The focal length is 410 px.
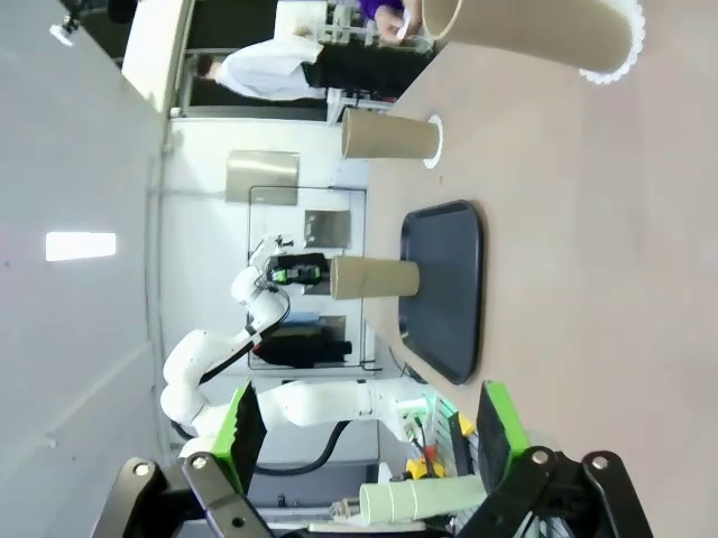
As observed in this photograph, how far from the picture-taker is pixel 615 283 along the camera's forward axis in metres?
0.29

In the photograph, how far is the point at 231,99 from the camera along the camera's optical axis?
4236 mm

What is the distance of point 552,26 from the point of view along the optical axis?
0.22 metres

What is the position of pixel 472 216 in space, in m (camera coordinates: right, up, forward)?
(0.143, 0.084, 0.522)

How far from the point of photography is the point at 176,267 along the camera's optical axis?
13.360 ft

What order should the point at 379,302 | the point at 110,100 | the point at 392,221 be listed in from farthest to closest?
the point at 110,100 > the point at 379,302 > the point at 392,221

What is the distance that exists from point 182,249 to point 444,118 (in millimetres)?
4041

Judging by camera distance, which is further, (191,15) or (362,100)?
(191,15)

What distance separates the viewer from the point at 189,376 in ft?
3.30

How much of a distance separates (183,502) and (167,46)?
4.95 m

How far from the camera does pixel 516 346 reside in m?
0.43

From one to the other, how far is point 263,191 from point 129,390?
2.48 m

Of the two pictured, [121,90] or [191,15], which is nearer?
[121,90]

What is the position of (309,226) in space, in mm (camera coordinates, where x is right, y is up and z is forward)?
(-604, 576, 4370)

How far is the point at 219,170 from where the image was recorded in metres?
4.18

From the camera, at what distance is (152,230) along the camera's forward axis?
12.521 ft

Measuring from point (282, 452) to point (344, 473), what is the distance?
3.415 feet

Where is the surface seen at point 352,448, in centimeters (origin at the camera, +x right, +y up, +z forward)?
(-13.8, -197.6, 448.3)

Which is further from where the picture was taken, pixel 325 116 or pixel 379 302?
pixel 325 116

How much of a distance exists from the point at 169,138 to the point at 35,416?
131.87 inches

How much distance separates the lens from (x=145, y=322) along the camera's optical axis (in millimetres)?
3706

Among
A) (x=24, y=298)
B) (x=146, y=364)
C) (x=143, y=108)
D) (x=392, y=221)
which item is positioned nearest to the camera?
(x=392, y=221)

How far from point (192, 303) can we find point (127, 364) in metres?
1.09
